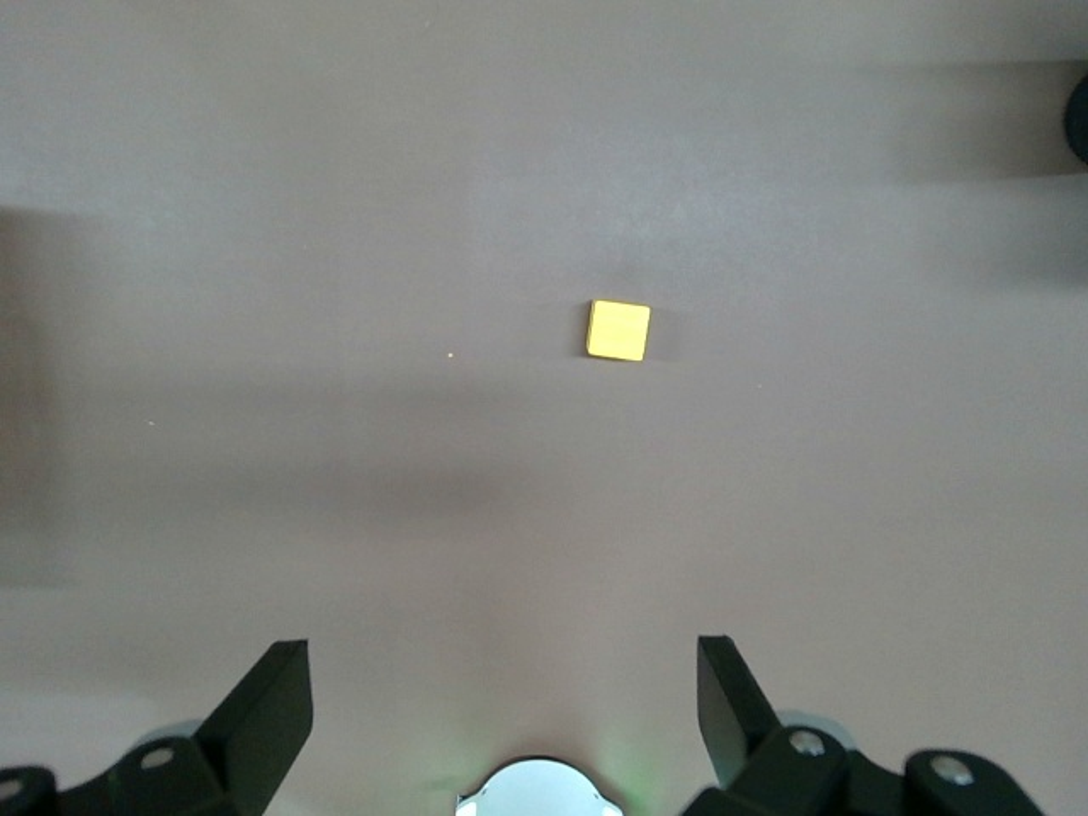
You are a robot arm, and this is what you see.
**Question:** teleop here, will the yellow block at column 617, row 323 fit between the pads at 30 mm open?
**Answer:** No

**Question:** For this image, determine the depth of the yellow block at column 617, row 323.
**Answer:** ~23.2 in

